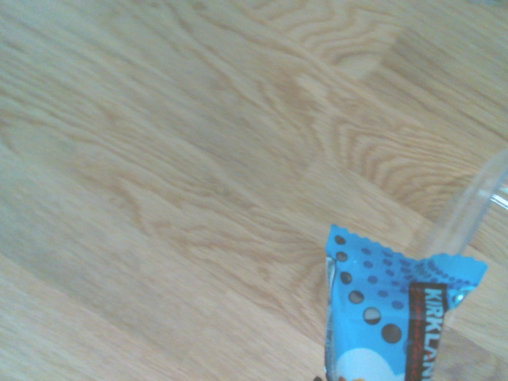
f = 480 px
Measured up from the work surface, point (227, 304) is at 0.0cm.
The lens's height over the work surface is 29.6cm.
